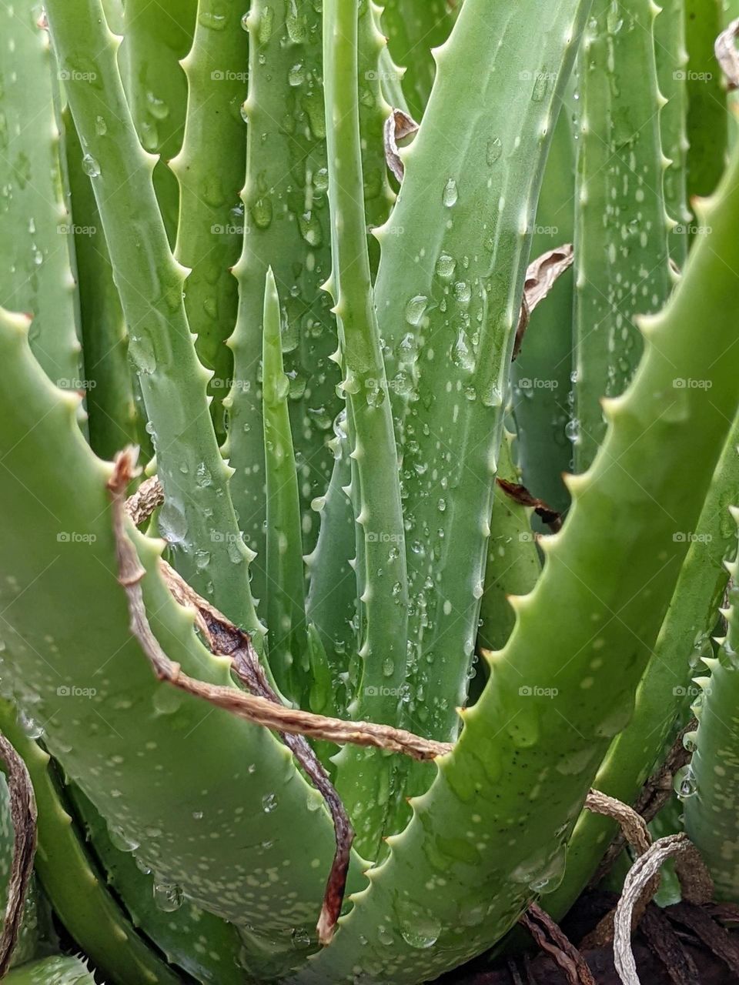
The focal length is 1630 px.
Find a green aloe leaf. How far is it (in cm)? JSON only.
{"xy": [283, 516], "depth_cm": 56.2}
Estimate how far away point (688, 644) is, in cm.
58.6
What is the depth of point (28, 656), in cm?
44.4
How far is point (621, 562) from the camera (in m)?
0.429
